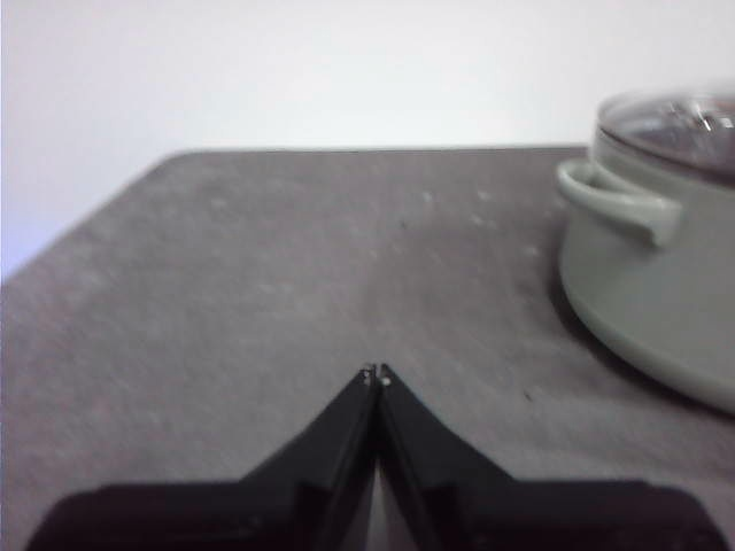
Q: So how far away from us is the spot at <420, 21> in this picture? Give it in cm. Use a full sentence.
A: The distance between the lens and the spot at <420, 21> is 69.7 cm.
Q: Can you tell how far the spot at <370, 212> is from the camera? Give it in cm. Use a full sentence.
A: The depth of the spot at <370, 212> is 55.2 cm.
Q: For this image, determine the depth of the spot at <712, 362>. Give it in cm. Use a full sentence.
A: Relative to the camera, the spot at <712, 362> sits at a depth of 26.8 cm.
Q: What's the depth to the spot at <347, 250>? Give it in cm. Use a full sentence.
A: The spot at <347, 250> appears at a camera distance of 47.7 cm.
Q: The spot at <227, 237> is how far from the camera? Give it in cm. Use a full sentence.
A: The spot at <227, 237> appears at a camera distance of 50.6 cm.
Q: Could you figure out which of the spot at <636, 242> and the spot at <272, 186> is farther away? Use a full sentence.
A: Of the spot at <636, 242> and the spot at <272, 186>, the one farther from the camera is the spot at <272, 186>.
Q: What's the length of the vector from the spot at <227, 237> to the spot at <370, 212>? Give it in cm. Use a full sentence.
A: The estimated distance from the spot at <370, 212> to the spot at <227, 237> is 14.8 cm.
